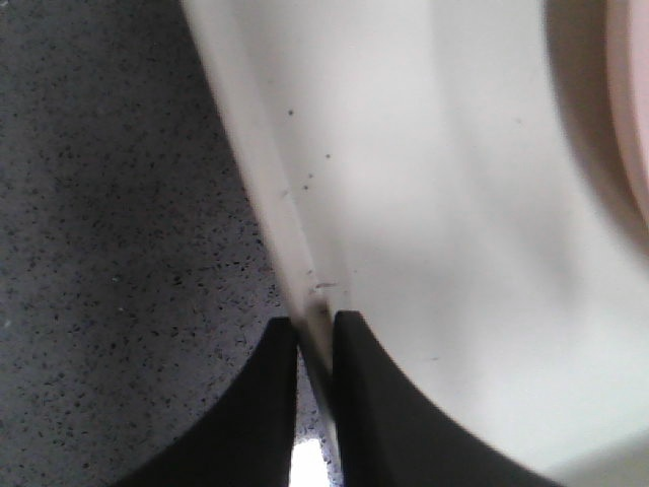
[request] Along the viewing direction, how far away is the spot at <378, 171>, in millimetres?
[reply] 130 millimetres
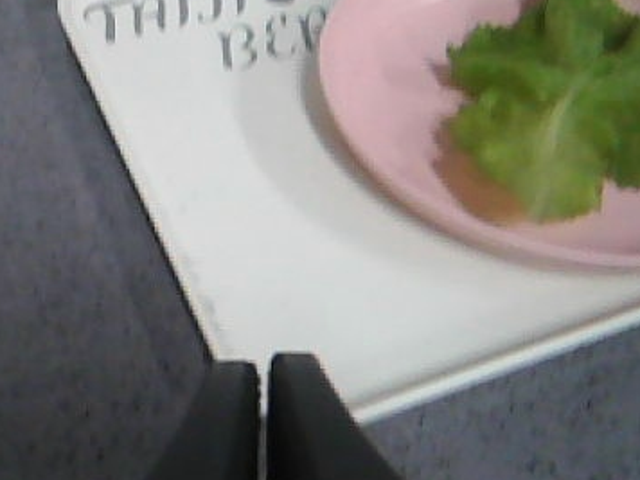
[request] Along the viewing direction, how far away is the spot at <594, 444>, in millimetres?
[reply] 296 millimetres
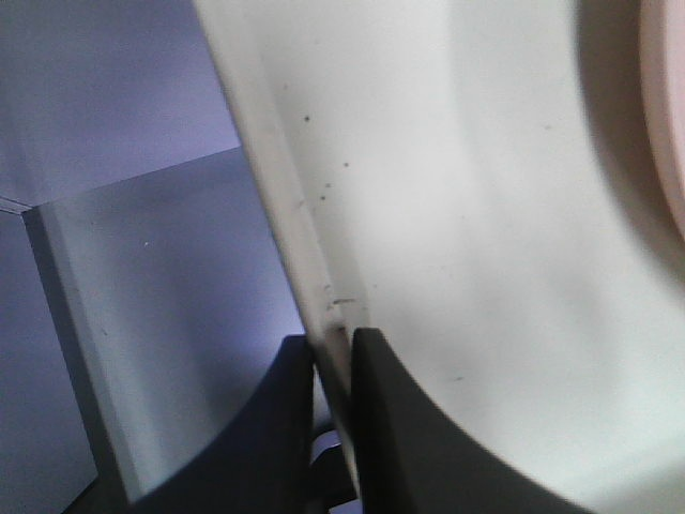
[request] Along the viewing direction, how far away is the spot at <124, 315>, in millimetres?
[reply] 982 millimetres
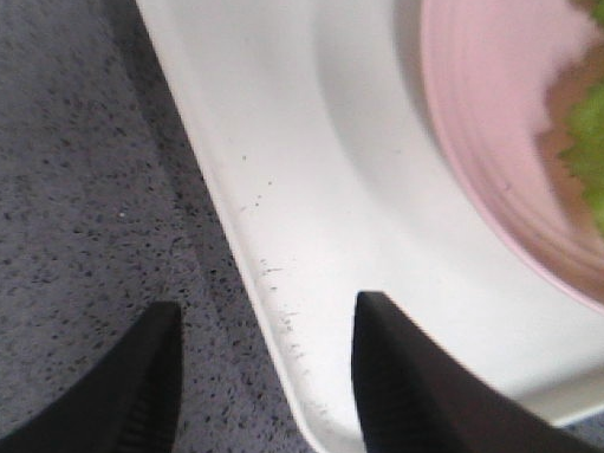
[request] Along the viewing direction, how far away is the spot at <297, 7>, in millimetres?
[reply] 220 millimetres
